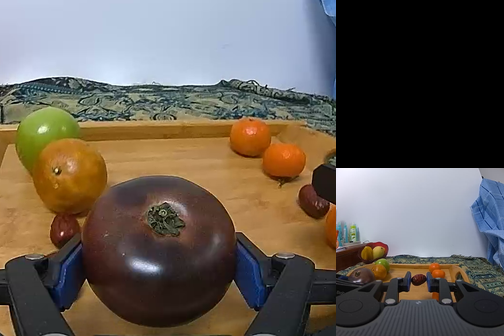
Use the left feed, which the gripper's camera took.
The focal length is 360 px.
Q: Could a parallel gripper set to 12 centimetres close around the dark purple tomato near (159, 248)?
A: Yes.
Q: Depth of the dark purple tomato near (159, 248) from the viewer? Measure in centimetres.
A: The depth is 11.7 centimetres.
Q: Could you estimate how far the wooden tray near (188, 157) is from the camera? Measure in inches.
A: It's 13.7 inches away.
